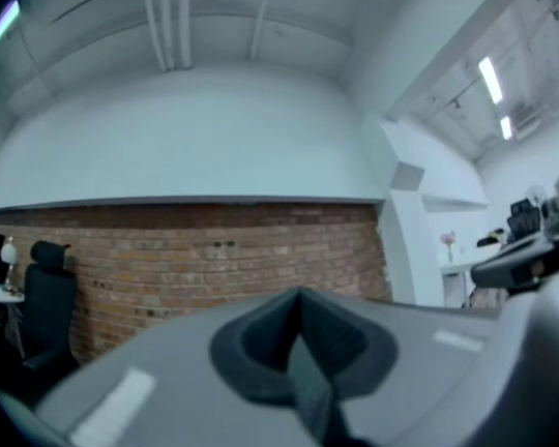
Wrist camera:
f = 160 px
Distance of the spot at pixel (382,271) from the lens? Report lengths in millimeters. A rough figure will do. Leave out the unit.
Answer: 962
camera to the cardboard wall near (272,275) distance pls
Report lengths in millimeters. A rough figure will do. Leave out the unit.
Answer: no cardboard wall in this image
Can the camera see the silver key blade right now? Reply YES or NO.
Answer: NO
